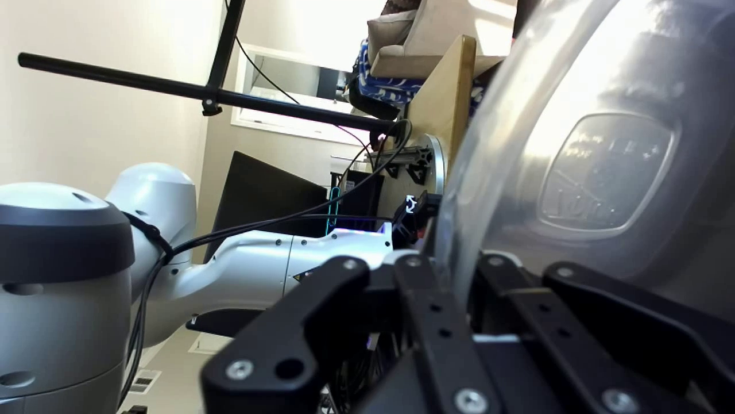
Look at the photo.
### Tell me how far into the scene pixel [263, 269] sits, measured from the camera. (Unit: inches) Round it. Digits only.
23

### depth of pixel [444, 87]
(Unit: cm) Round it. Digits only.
60

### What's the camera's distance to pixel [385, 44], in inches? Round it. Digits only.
88

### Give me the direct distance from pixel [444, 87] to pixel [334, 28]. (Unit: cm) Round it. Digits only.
412

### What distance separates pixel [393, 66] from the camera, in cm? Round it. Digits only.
228

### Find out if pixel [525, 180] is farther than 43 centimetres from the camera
no

